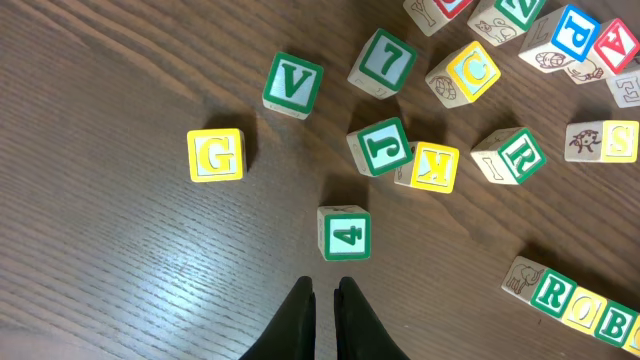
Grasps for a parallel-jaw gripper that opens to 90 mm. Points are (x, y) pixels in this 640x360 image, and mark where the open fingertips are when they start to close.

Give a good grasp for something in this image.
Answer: [[458, 185], [538, 127]]

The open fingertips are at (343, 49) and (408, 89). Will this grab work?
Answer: Yes

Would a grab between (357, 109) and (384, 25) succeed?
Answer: Yes

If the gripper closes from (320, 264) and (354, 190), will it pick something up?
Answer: Yes

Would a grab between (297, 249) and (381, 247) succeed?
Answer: Yes

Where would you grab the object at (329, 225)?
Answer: [[303, 230], [376, 226]]

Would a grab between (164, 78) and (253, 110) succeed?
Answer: No

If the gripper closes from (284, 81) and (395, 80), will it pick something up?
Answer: No

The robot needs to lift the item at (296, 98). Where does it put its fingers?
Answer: [[252, 77], [328, 104]]

